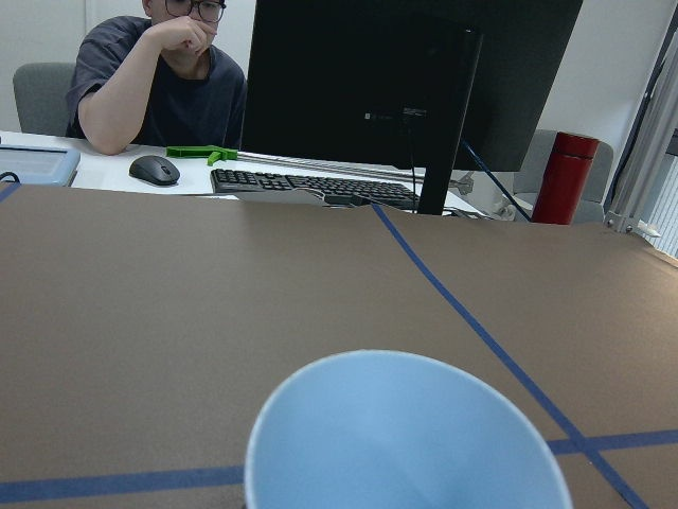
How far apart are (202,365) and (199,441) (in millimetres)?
60

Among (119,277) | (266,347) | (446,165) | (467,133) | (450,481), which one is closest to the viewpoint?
(450,481)

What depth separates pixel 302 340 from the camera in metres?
0.327

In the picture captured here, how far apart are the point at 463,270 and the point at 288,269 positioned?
0.588 ft

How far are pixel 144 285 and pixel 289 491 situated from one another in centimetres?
22.9

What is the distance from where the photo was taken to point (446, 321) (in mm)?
384

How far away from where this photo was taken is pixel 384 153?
2.459 ft

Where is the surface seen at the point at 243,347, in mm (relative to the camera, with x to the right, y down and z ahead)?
(-61, 60, 310)

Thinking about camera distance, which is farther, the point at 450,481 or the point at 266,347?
the point at 266,347

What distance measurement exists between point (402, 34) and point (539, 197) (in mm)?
339

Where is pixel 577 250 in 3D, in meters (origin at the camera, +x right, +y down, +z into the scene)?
(0.295, -0.002, 0.604)

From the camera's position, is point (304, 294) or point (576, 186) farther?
point (576, 186)

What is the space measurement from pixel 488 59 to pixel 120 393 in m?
0.711

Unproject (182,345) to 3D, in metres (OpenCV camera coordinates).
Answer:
(-0.096, 0.057, 0.301)

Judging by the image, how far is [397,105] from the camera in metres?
0.722

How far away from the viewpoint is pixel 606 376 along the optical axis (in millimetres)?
346

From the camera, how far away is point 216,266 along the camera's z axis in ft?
1.337

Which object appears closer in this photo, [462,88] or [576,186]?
[462,88]

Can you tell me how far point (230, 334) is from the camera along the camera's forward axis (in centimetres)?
32.0

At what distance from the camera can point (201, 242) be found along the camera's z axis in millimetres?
448

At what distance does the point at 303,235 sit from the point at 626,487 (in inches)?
13.44

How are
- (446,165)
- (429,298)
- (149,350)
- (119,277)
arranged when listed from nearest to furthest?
(149,350), (119,277), (429,298), (446,165)

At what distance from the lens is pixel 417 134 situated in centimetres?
75.7
